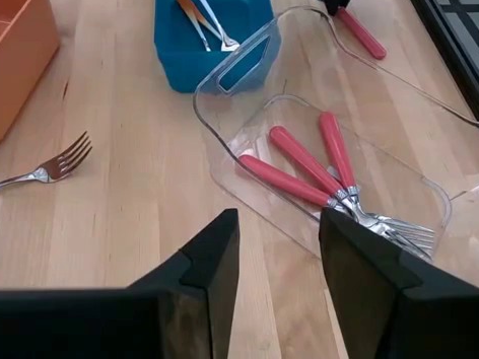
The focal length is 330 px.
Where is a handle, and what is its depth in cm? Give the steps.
Location: (270, 174)
Opposite edges: (238, 158), (328, 203)
Apparent span = √((328 - 238)² + (203 - 158)²) = 101 px
Physical span ≈ 9.9 cm
Depth = focal length · physical span / apparent span = 330 · 9.9 / 101 = 32.3 cm
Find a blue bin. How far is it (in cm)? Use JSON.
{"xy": [243, 10], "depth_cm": 44.9}
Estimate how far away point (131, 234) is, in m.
0.299
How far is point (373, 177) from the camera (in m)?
0.347
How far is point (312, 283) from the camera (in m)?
0.292
